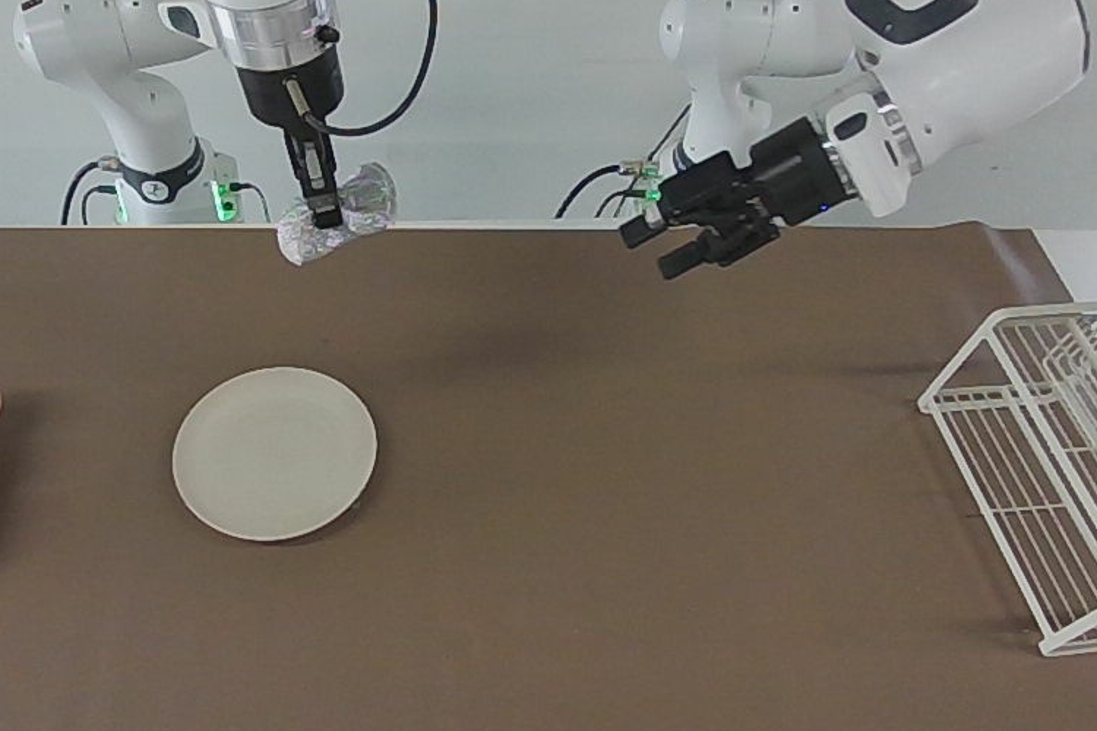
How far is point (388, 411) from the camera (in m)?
1.064
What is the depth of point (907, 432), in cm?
105.8
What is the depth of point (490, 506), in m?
0.995
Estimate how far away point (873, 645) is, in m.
0.906
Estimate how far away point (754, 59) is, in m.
1.144
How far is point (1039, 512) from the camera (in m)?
0.987
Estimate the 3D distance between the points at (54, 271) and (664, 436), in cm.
81.2
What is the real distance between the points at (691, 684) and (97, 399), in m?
0.737
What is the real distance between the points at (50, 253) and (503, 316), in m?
0.614
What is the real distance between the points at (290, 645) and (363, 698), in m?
0.092
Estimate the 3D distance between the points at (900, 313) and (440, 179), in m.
1.091
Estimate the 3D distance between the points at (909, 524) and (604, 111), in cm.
115.4
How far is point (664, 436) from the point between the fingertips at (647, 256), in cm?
33.4
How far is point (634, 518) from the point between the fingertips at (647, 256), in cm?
33.5
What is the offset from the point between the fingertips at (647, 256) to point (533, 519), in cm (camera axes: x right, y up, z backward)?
-7.7, -25.5, -21.5
